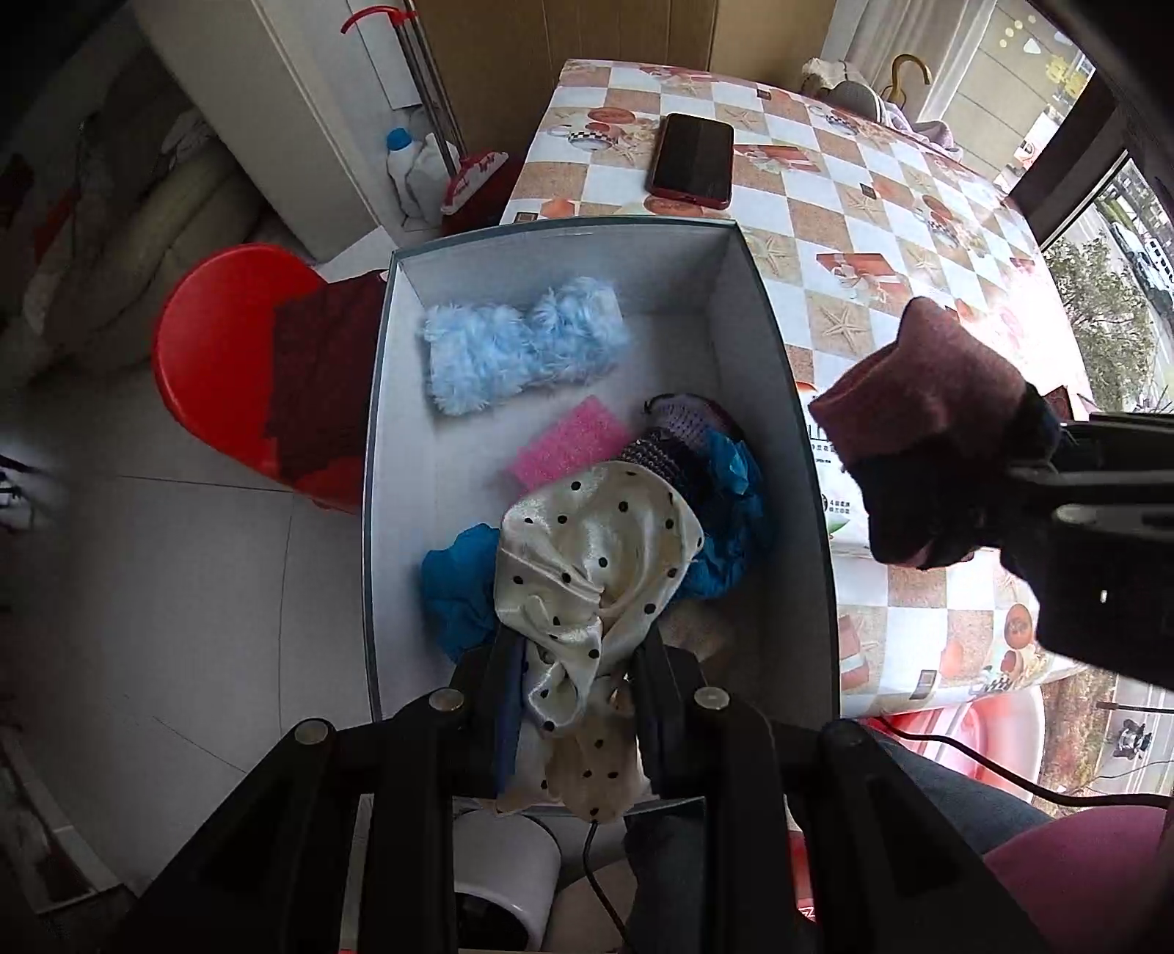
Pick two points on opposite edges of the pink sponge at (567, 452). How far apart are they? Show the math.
True size ≈ 7.1 cm
Edges: (523, 487), (616, 415)
Size in the image = sqrt((616 - 523)^2 + (487 - 415)^2) = 118 px
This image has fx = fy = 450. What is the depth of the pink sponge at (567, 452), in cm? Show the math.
Depth = focal length * true size / size in the image = 450 * 7.1 / 118 = 27.1 cm
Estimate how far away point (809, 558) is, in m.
0.186
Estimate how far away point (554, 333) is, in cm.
26.6
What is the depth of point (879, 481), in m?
0.090
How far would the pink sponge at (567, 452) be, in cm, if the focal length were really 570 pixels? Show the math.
Depth = focal length * true size / size in the image = 570 * 7.1 / 118 = 34.3 cm
